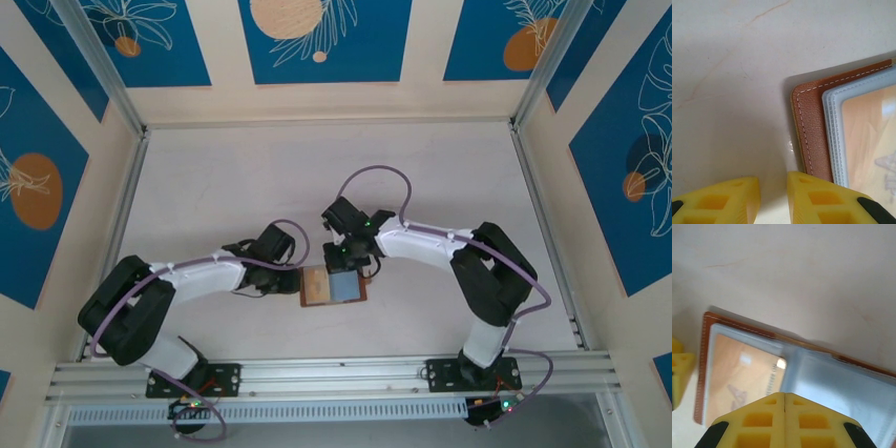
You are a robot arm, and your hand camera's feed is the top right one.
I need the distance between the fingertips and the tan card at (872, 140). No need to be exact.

0.06 meters

